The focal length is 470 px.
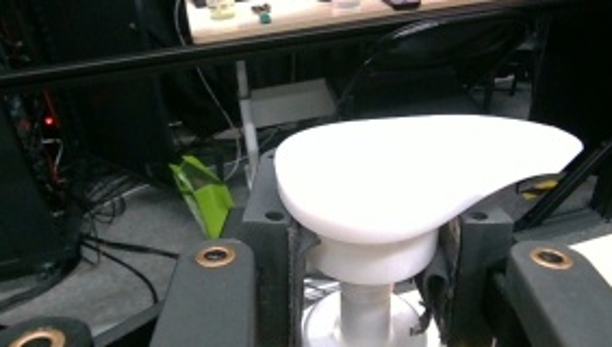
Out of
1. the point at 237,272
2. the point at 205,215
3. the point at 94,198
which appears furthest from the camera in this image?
the point at 94,198

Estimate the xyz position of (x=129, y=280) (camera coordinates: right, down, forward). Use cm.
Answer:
(-54.2, 32.9, 145.6)

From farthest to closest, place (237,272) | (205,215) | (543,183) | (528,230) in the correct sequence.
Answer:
(543,183) → (528,230) → (205,215) → (237,272)

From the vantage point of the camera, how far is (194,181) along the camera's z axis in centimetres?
136.8

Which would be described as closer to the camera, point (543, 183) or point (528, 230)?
point (528, 230)

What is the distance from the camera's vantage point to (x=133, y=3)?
1250 millimetres

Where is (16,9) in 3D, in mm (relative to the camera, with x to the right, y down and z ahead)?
(-906, -513, 1456)

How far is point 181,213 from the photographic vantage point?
5.651 feet

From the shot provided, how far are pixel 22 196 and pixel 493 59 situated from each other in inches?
53.73

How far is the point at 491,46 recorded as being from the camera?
1193 millimetres

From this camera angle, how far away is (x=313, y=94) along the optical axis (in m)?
1.661

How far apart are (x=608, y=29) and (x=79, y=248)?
1.709 m

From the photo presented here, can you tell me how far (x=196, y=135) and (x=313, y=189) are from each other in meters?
2.114

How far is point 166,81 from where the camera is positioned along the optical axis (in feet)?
6.234

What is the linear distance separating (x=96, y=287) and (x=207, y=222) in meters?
0.411

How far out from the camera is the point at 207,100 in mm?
1946

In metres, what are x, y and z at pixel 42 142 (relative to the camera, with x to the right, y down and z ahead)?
(-0.901, -0.108, 1.608)

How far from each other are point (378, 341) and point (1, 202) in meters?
1.497

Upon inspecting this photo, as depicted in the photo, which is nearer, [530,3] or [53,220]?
[530,3]

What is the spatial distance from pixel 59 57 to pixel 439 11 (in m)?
1.185

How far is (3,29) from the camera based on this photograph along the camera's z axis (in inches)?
55.45

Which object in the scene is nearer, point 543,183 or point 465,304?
point 465,304

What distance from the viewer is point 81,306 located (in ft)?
4.522
